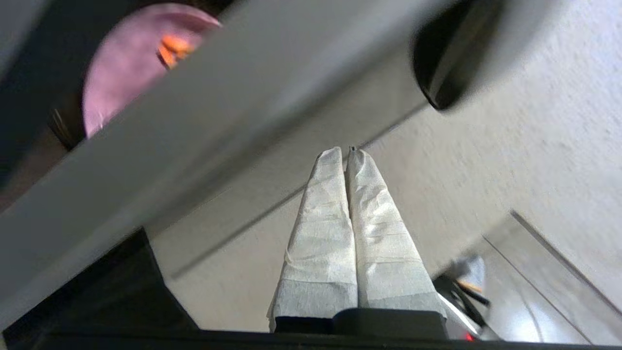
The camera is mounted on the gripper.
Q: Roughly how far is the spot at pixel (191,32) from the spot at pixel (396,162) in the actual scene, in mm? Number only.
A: 273
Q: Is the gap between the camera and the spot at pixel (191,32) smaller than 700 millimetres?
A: yes
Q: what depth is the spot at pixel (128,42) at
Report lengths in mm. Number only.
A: 346
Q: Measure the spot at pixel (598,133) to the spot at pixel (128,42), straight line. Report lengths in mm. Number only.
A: 512
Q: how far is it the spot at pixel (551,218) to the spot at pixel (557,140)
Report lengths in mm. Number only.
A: 82
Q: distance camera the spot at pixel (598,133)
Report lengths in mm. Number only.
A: 319
